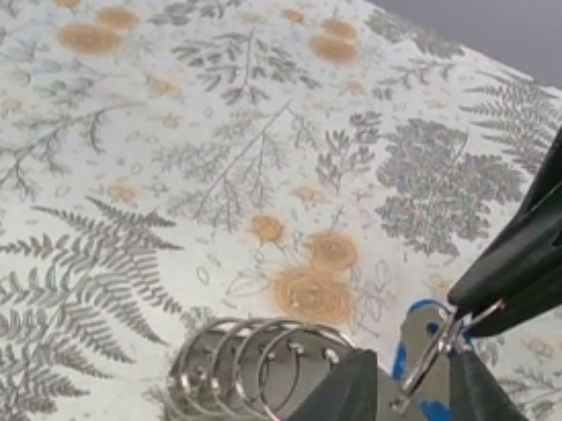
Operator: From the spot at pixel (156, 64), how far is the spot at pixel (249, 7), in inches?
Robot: 5.2
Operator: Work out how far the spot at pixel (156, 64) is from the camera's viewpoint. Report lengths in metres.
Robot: 0.572
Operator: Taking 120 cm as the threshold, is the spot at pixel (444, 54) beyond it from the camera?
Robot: Nope
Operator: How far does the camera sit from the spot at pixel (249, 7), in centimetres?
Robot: 67.1
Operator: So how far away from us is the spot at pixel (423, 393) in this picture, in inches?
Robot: 6.6
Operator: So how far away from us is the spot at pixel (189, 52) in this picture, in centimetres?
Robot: 59.4
